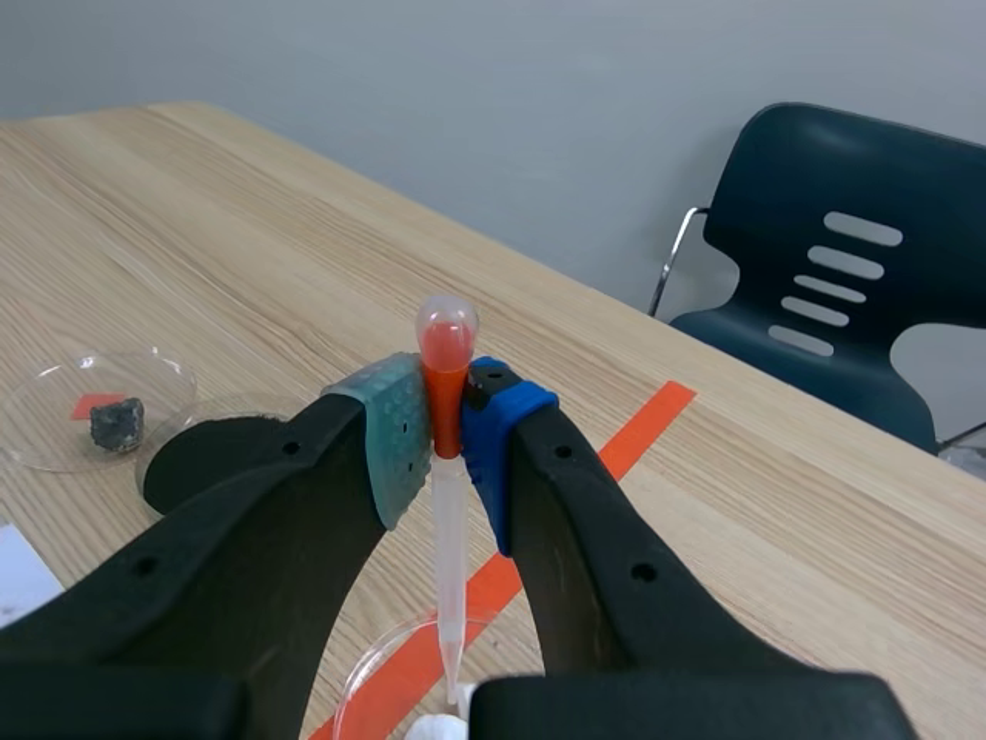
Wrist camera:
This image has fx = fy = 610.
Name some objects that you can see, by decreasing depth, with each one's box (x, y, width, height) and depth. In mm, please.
- dark blue plastic chair: [650, 103, 336, 349], 849 mm
- clear petri dish: [134, 393, 176, 105], 334 mm
- clear petri dish: [0, 347, 196, 125], 300 mm
- dark gray rock: [89, 398, 56, 54], 285 mm
- white paper: [0, 524, 63, 103], 236 mm
- clear petri dish: [333, 609, 211, 131], 222 mm

